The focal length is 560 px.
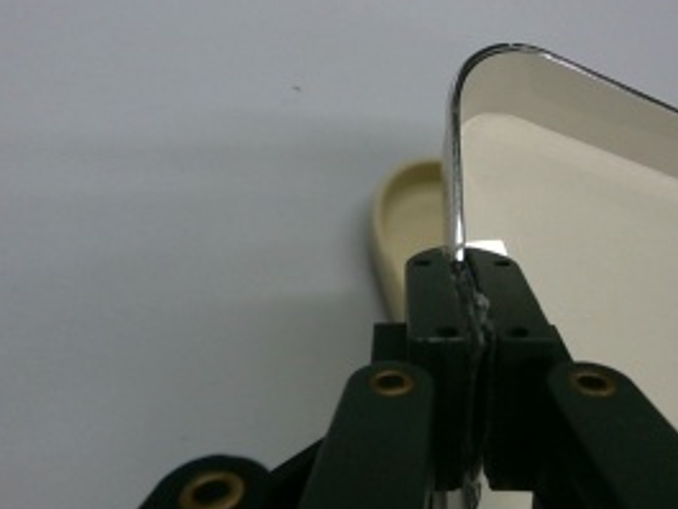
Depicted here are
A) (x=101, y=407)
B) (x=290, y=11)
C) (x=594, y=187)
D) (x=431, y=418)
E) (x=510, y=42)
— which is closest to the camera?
(x=431, y=418)

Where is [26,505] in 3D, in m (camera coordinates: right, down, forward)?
(-0.067, 0.055, 0.131)

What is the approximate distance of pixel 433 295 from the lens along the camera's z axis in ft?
0.284

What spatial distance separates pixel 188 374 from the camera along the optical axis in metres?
0.155

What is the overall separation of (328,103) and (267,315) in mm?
98

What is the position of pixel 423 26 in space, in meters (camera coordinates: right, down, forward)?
(0.043, -0.115, 0.277)

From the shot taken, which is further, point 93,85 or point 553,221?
point 93,85

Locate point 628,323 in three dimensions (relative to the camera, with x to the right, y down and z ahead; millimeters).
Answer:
(82, 20, 149)

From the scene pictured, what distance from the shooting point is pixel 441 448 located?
7.5 cm

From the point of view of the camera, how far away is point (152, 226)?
17.4cm

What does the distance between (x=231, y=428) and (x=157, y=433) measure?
0.018 m

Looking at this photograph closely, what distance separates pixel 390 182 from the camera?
20.1 cm

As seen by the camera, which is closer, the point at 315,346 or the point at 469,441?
the point at 469,441

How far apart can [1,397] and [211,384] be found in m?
0.047

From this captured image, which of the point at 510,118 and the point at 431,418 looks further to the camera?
the point at 510,118

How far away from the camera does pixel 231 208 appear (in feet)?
0.611

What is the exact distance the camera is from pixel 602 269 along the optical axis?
0.507ft

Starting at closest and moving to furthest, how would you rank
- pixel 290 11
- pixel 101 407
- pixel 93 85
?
pixel 101 407
pixel 93 85
pixel 290 11

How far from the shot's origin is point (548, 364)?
73mm

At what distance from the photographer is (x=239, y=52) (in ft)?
0.733

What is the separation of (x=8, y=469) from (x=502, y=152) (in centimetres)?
14.7

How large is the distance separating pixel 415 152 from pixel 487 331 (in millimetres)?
161

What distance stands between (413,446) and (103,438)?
0.108m
